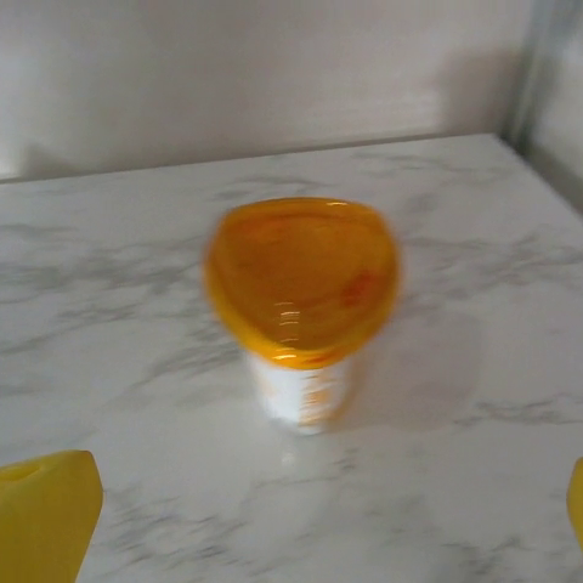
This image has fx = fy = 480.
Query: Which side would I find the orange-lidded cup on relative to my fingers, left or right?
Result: left
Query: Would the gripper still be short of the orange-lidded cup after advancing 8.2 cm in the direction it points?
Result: yes
